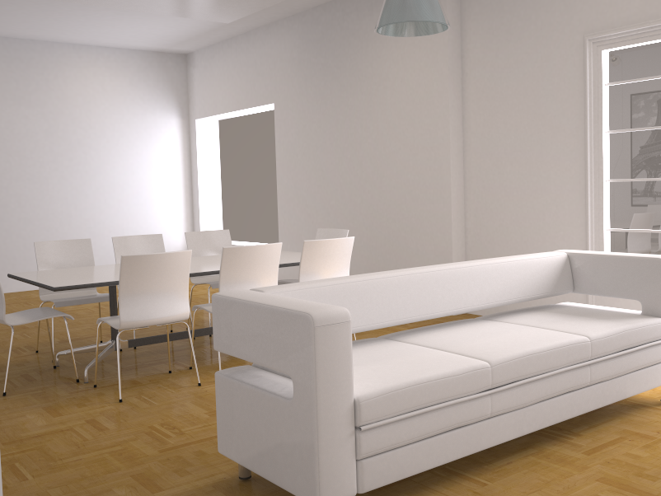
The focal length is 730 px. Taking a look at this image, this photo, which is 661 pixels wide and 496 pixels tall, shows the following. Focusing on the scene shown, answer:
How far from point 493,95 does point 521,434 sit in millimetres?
4254

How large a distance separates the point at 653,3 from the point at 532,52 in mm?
1170

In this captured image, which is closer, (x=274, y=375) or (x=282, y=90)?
(x=274, y=375)

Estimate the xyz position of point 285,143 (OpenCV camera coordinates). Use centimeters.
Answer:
(-58, -136, 951)

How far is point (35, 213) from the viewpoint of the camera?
34.2 feet

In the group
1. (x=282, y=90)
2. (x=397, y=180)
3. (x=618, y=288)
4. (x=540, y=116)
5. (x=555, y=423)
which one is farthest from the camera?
(x=282, y=90)

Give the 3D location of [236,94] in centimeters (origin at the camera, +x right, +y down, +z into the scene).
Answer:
(-135, -220, 1046)

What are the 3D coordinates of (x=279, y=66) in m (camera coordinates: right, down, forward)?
(-0.66, -2.37, 9.49)

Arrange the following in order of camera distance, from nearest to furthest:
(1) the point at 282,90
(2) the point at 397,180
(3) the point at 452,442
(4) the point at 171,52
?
(3) the point at 452,442, (2) the point at 397,180, (1) the point at 282,90, (4) the point at 171,52

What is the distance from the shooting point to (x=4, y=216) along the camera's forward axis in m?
10.2

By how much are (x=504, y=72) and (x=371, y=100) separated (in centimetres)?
176

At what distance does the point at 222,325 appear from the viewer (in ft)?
10.5

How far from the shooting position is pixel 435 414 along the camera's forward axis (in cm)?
303

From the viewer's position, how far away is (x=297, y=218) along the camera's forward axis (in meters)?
9.42

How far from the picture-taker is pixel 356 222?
8434 millimetres

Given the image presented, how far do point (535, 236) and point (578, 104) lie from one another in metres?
1.25

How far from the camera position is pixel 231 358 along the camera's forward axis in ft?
18.9

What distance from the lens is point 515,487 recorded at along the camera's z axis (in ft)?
10.3

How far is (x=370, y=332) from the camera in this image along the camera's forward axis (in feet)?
21.6

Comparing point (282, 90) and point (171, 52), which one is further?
point (171, 52)

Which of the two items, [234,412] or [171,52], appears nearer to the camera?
[234,412]

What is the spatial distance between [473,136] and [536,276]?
303 cm

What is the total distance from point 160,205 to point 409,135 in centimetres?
525
